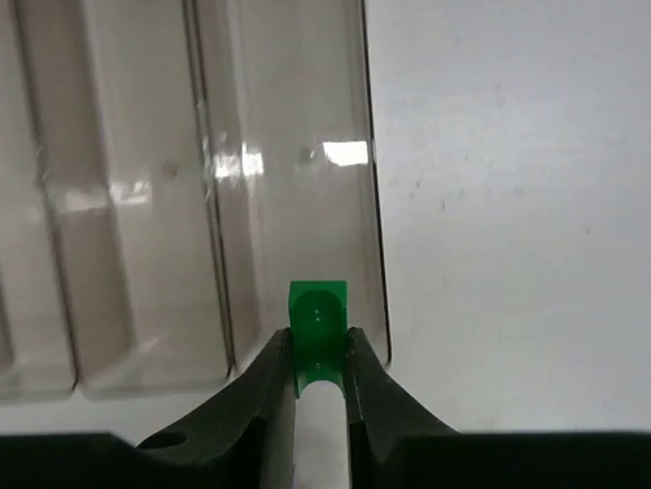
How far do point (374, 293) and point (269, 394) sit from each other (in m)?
0.211

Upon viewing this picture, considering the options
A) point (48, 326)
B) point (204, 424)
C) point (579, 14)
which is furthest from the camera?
point (48, 326)

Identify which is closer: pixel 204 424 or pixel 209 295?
pixel 204 424

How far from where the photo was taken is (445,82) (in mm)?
290

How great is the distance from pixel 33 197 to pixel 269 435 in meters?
0.290

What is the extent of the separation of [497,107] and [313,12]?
0.379 ft

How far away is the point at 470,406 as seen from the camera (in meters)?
0.303

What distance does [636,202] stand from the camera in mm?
288

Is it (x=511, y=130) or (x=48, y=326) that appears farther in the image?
(x=48, y=326)

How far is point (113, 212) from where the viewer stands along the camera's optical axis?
308 mm

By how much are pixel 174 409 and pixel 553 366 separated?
23.3cm

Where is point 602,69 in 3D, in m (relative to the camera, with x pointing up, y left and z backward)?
(0.098, -0.154, -0.284)

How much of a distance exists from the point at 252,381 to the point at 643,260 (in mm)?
276

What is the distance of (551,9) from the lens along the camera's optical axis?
284 millimetres

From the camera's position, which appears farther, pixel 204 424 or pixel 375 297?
pixel 375 297

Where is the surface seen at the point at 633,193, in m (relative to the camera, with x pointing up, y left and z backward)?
(0.029, -0.176, -0.288)

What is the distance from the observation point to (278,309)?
12.05 inches

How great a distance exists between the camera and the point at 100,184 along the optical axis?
12.08 inches

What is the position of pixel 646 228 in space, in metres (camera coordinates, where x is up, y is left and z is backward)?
(0.009, -0.185, -0.289)

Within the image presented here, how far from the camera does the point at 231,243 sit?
1.000 feet

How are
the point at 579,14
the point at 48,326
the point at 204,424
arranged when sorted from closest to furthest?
the point at 204,424 < the point at 579,14 < the point at 48,326

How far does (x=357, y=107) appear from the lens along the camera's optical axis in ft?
0.964

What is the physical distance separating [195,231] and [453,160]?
0.510 ft
